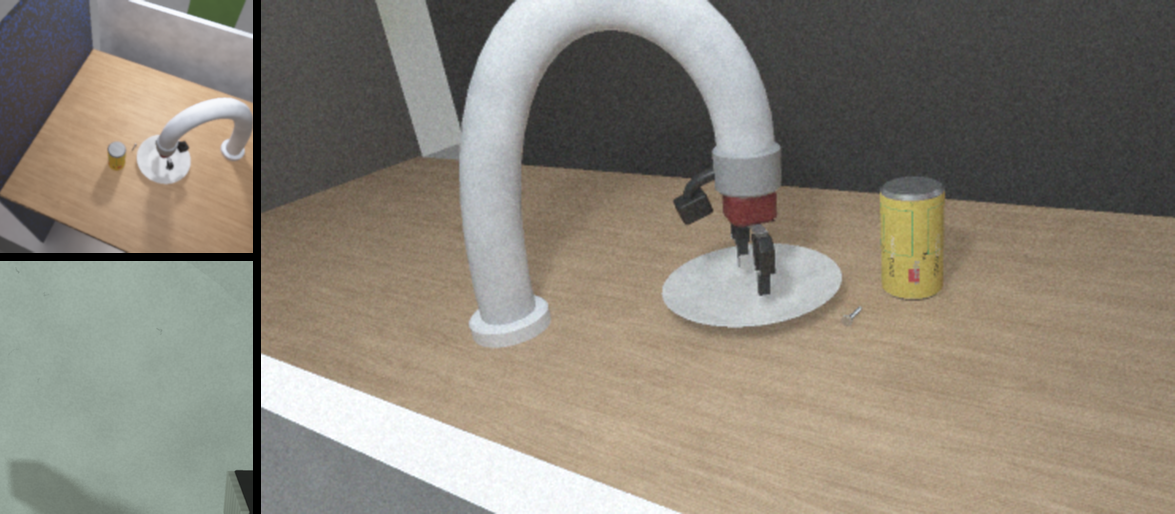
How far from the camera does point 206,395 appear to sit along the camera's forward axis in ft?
0.34

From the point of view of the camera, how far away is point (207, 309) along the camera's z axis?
97 mm

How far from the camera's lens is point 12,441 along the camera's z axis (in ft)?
0.37

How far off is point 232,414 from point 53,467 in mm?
56

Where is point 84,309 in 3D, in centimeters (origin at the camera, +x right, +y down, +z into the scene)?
(-1.1, -2.1, 10.0)

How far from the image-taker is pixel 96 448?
11.2 cm

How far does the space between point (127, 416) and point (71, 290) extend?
0.04m

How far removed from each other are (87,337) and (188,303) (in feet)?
0.10

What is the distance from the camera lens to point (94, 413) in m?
0.11

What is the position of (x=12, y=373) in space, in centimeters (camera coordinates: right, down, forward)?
(-3.2, -0.4, 10.7)

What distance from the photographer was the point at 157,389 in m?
0.10

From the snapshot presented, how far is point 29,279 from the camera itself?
9.9 cm

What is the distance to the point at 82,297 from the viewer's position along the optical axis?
0.10 metres

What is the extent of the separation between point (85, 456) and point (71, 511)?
20 mm

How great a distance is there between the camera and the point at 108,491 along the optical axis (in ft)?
0.38

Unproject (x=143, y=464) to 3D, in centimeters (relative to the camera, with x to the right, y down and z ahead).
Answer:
(0.5, 2.3, 11.2)

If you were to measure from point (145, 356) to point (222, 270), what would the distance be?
3.0 cm
